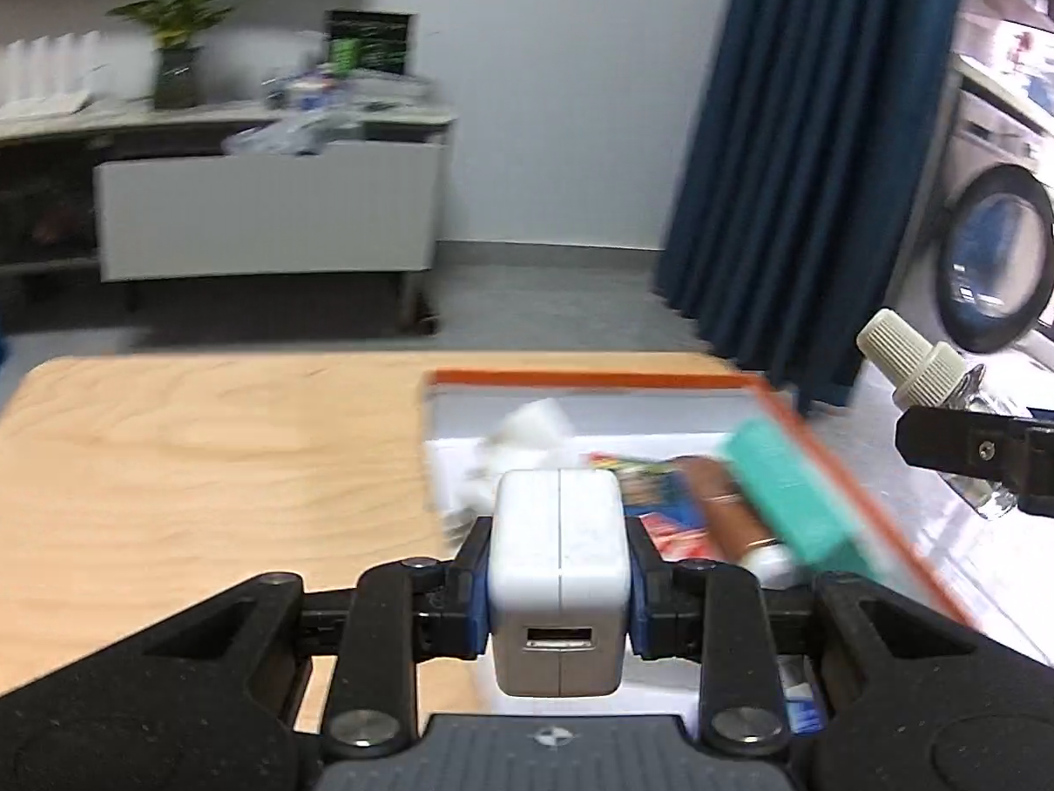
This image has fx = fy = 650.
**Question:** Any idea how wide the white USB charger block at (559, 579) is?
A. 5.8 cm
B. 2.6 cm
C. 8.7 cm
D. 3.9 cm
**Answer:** B. 2.6 cm

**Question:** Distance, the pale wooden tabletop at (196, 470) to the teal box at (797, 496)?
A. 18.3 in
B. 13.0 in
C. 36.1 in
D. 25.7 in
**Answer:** B. 13.0 in

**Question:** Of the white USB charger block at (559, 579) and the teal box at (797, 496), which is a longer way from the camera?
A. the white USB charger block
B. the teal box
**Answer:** B. the teal box

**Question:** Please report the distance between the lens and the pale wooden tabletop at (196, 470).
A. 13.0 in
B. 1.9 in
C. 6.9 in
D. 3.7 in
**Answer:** A. 13.0 in

